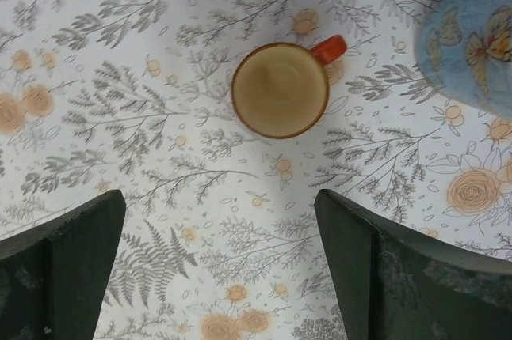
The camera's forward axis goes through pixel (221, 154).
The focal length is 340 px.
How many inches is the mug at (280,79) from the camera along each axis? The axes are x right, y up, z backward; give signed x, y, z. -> [1.5, 2.0, -9.0]
